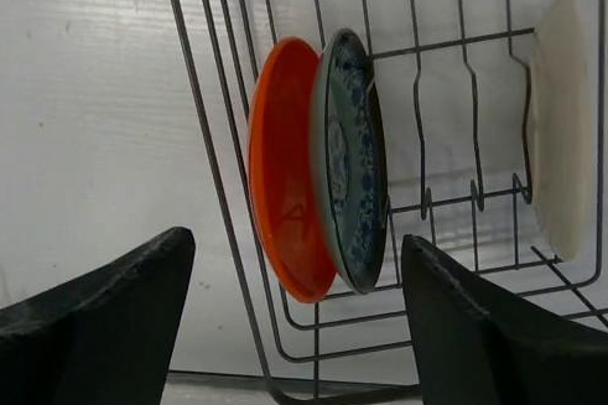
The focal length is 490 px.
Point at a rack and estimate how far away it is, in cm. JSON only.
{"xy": [218, 3], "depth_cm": 32.3}
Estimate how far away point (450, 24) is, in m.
0.33
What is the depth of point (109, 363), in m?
0.09
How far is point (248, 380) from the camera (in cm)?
41.6
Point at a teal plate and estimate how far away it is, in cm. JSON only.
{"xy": [333, 124], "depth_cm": 23.1}
